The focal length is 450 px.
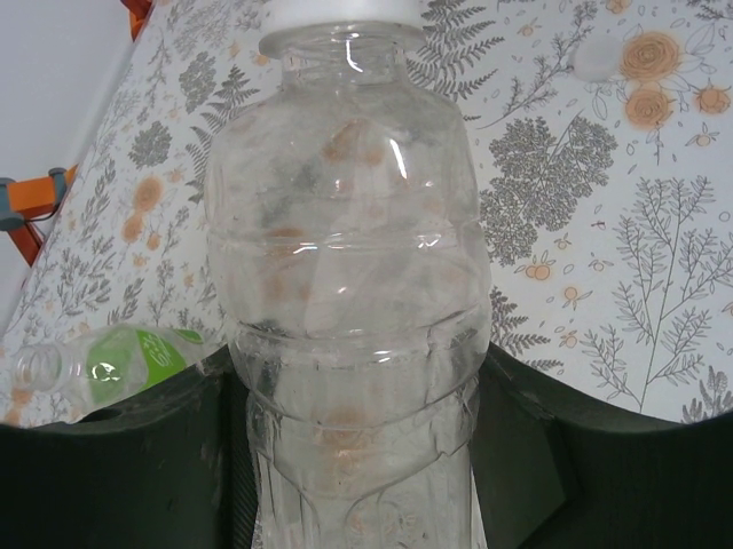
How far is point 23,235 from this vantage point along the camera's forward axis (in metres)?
0.559

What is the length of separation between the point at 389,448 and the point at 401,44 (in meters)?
0.075

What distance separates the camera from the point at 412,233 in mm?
76

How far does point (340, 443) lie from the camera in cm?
8.1

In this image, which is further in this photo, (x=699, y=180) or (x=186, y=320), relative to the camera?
(x=186, y=320)

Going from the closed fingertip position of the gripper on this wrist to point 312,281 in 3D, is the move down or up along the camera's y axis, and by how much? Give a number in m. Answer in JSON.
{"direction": "up", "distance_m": 0.018}

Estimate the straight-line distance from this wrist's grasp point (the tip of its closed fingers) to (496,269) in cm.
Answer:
21.6

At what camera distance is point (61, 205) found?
57.4cm

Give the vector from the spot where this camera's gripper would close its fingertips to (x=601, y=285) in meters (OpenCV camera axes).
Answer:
(0.166, -0.012, 0.161)

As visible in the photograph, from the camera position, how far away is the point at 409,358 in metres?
0.078

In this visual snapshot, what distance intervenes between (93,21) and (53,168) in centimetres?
18.8

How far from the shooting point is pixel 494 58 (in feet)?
1.226

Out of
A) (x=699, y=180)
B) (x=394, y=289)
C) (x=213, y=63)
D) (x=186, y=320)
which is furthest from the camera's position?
(x=213, y=63)

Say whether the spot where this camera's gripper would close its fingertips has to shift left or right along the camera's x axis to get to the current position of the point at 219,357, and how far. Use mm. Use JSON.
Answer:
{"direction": "left", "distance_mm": 36}

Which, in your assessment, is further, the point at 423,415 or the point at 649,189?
the point at 649,189

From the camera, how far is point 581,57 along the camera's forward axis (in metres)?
0.347

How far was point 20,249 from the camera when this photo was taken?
1.839ft

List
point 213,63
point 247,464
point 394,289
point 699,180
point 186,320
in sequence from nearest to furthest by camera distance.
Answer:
point 394,289 → point 247,464 → point 699,180 → point 186,320 → point 213,63

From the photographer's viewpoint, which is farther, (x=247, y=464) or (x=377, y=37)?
(x=247, y=464)

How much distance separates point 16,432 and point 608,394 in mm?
328

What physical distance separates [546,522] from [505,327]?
267mm

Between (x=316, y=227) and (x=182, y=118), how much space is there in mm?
494

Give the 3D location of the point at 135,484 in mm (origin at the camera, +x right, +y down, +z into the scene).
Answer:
(-31, 29, 62)

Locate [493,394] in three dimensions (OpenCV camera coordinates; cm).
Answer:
(3.0, 2.7, 10.3)

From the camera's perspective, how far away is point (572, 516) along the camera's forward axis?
0.065 m

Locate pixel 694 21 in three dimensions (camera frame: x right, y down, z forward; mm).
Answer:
(240, -184, 322)

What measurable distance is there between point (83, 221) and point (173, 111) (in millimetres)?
170
